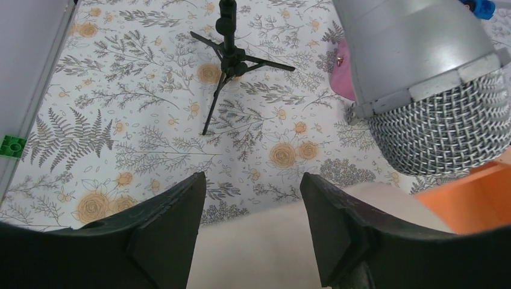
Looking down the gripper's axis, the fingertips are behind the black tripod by 0.246 m.
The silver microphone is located 0.095 m from the end effector's fingertips.
